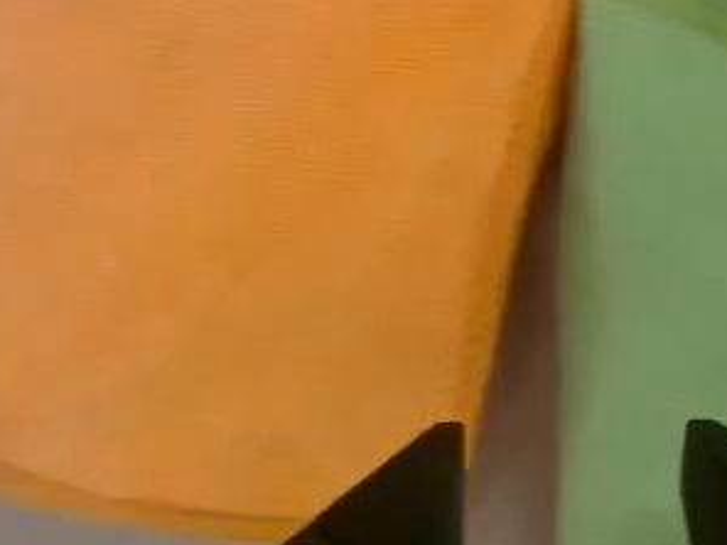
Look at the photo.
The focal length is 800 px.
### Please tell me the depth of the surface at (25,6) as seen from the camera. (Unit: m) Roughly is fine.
approximately 0.18 meters

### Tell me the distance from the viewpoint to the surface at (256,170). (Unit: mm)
approximately 163 millimeters

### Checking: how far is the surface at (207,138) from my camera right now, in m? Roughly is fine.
approximately 0.17 meters

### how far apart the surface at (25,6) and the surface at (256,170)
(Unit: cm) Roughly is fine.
approximately 6 centimeters

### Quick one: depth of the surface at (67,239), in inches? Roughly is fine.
approximately 7 inches

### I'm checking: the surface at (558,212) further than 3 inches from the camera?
yes

